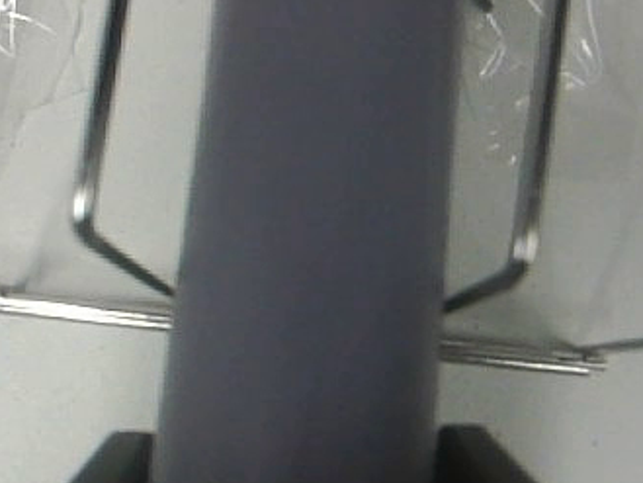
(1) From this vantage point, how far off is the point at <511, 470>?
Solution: 10.5 cm.
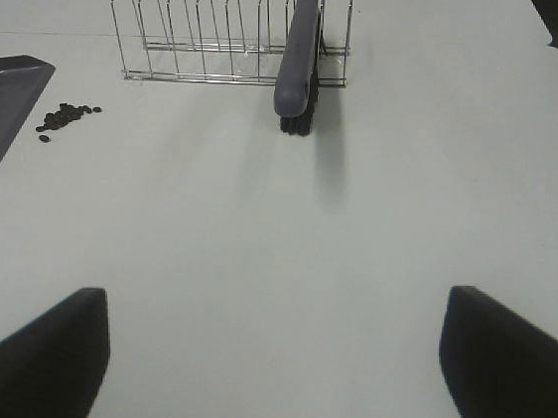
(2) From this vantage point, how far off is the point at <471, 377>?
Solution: 10.8 cm.
